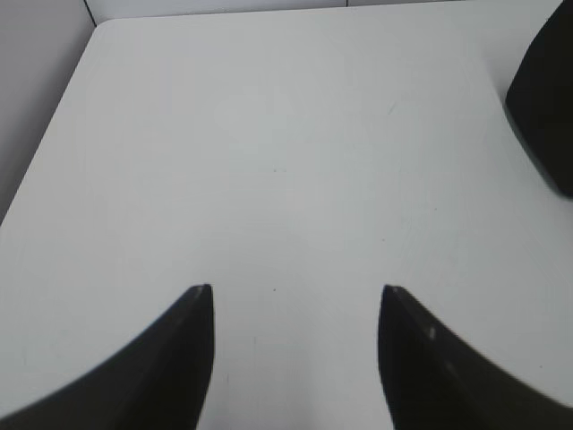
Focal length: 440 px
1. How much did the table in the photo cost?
Can't tell from the photo
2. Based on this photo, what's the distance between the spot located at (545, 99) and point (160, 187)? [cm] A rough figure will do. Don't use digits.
forty centimetres
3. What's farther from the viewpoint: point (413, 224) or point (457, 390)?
point (413, 224)
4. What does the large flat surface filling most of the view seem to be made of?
It seems to be a smooth board or panel, perhaps laminate or painted wood.
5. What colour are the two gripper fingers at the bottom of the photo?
Black
